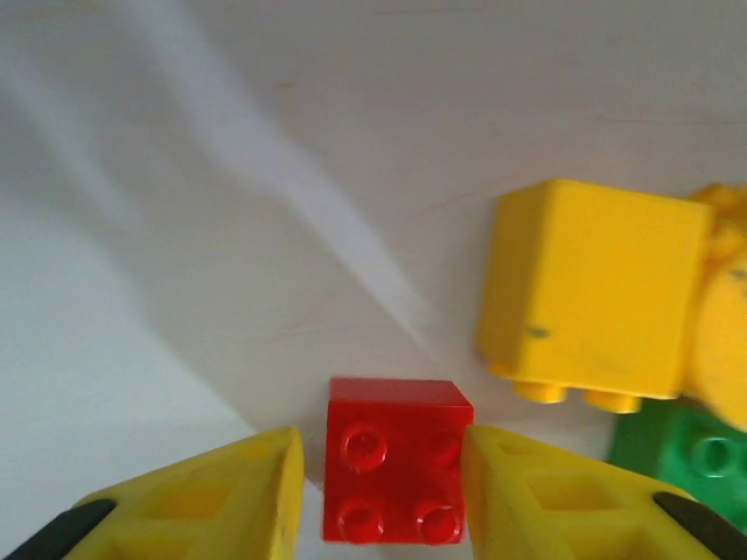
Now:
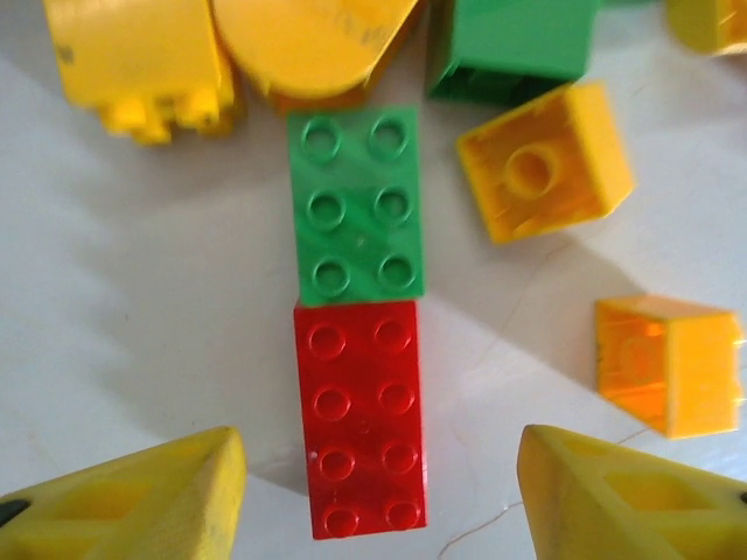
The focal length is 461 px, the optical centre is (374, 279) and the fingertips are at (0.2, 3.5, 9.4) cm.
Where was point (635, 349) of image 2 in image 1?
out of view
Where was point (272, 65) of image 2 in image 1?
[731, 402]
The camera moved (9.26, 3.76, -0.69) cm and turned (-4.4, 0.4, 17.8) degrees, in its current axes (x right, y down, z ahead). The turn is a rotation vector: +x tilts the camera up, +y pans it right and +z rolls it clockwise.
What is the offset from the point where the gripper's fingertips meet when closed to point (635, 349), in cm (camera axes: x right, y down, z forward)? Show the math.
Same point in image 1: out of view, so can't triangulate
Depth ≈ 12.6 cm
Right of the camera = (x - centre x) · depth / focal length = (635 - 374) · 12.6 / 461 = 7.1 cm
Down from the camera = (y - centre y) · depth / focal length = (349 - 279) · 12.6 / 461 = 1.9 cm
From the fingertips = (right, down, depth) - fingertips = (7.1, 1.9, 12.6) - (0.2, 3.5, 9.4) = (6.9, -1.6, 3.2) cm
Would the fingertips close on that exact spot? no
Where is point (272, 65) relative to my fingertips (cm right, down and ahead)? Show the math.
Same point in image 1: (731, 402)
Lens distortion: small
With the camera's turn undone = (731, 402) rotated by (4.4, -0.4, -17.8) degrees = (738, 253)
Disparity in x = 738 - 272 = 466 px
Pixels from centre = 738 - 374 = 364 px
Depth = (focal length · move right - pixels from centre · move ahead) / disparity = (461 · 9.26 - 364 · (-0.69)) / 466 = (4268.86 - (-251.16)) / 466 = 4520.02 / 466 = 9.7 cm
Right of the camera = (x - centre x) · depth / focal length = (272 - 374) · 9.7 / 461 = -2.1 cm
Down from the camera = (y - centre y) · depth / focal length = (65 - 279) · 9.7 / 461 = -4.5 cm
From the fingertips = (right, down, depth) - fingertips = (-2.1, -4.5, 9.7) - (0.2, 3.5, 9.4) = (-2.3, -8.0, 0.3) cm
Would the fingertips close on that exact spot? no
